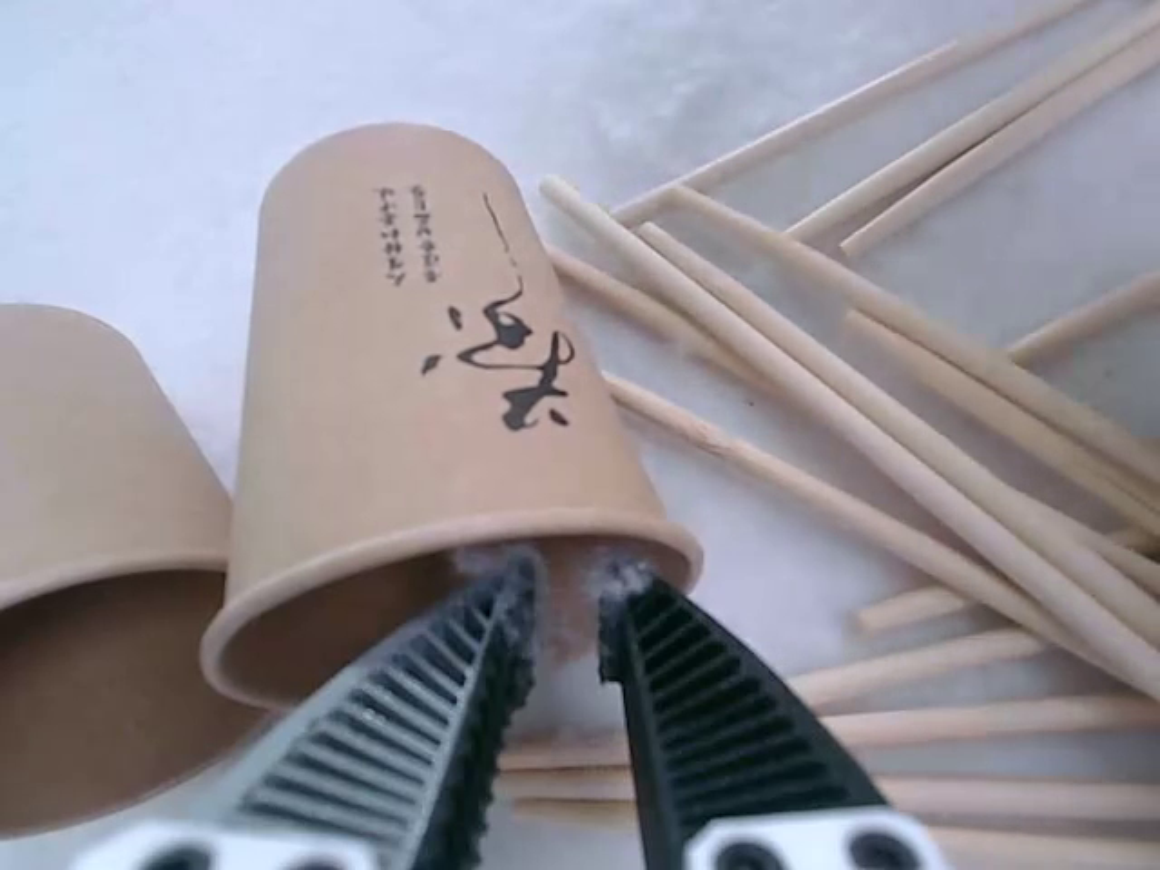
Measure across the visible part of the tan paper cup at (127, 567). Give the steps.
True size ~ 9.0 cm
Edges: (127, 341), (127, 802)
Apparent size = 802 - 341 = 461 px
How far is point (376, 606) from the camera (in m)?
0.159
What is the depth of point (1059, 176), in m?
0.139
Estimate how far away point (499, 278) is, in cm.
13.3
